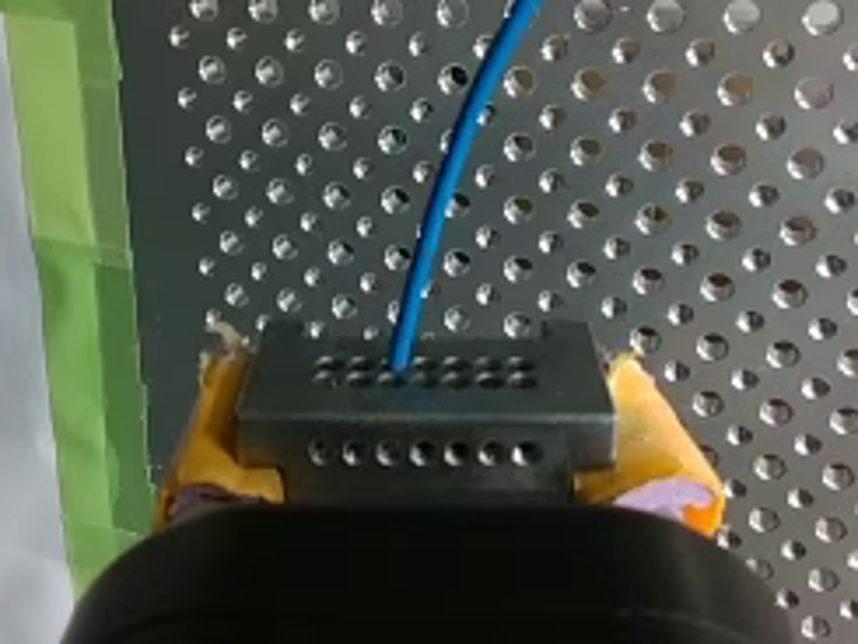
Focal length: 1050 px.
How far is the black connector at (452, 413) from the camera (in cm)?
12.4
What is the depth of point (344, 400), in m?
0.127
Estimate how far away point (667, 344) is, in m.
0.328
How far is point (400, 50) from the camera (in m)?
0.316
